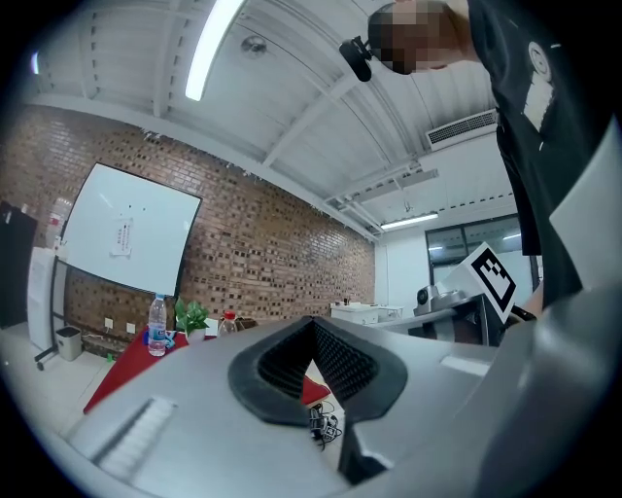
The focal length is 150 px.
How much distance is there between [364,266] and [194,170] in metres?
3.777

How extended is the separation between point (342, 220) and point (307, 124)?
201.2cm

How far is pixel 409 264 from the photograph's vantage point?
3374 mm

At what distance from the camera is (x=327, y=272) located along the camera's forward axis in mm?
2588

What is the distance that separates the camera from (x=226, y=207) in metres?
1.595

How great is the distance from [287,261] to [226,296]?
0.922 m

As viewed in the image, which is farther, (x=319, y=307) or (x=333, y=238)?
(x=333, y=238)

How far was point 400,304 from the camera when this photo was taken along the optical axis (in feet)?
10.592

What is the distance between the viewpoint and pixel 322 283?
8.121ft

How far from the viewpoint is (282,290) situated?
6.373 ft

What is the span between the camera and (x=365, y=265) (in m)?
3.609

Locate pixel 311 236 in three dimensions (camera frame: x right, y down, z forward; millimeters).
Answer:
(-3, -180, 2468)

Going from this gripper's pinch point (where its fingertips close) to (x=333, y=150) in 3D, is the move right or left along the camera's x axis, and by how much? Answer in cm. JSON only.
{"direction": "right", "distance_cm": 31.5}

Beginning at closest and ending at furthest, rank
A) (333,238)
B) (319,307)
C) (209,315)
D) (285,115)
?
(209,315) < (285,115) < (319,307) < (333,238)

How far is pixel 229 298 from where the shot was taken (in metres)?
1.470

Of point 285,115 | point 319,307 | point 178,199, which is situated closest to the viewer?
point 178,199

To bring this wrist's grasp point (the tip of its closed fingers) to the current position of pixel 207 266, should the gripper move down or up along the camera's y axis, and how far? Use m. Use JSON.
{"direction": "down", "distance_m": 0.156}

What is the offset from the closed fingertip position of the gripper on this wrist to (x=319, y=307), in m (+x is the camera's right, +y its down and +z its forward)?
(0.119, 0.958, 2.234)

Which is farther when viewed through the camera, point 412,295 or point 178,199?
point 412,295

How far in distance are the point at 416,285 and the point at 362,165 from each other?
3.058 meters

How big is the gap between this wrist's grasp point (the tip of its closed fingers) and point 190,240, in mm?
1736

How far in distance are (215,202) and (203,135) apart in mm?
1021

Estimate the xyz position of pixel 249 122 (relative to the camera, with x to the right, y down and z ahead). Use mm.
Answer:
(-821, -1653, 1493)

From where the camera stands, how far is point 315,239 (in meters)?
2.517

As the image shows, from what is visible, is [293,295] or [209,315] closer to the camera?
[209,315]

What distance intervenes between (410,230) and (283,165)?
3.563 meters

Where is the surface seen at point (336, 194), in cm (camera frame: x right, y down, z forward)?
(46.1, -98.5, 258.7)
